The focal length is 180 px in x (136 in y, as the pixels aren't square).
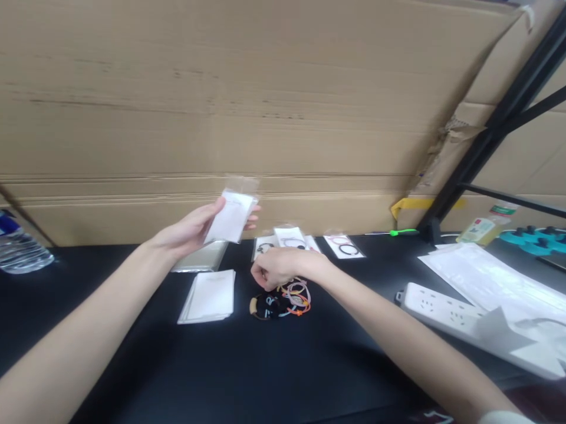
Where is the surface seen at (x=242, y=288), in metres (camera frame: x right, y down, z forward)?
(-0.078, 0.193, 0.359)

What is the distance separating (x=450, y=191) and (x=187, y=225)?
0.62 metres

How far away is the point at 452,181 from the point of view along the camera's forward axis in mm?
448

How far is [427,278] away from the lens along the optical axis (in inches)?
16.23

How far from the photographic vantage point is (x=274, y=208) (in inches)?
18.46

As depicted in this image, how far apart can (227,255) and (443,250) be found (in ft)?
1.85

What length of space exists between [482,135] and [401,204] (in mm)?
256

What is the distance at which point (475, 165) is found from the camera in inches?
16.41

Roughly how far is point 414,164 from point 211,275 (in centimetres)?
59.4

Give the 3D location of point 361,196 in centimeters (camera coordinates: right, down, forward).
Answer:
(21.5, -5.8, 48.8)

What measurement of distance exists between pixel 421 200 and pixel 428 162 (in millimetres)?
139

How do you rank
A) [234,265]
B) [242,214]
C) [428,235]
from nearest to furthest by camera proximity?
[242,214]
[234,265]
[428,235]

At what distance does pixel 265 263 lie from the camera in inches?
11.69

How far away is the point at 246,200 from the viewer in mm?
293

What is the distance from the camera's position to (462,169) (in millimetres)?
427

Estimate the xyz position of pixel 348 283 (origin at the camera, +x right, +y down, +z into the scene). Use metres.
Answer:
(0.084, 0.120, 0.234)

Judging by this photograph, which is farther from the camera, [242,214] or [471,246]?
[471,246]

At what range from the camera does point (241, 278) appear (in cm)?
38.1

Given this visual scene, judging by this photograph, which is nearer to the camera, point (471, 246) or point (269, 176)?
point (269, 176)

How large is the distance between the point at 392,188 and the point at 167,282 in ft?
1.98

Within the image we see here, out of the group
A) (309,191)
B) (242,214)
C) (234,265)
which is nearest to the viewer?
(242,214)

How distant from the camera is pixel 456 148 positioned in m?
0.40

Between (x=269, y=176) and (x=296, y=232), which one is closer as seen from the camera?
(x=269, y=176)
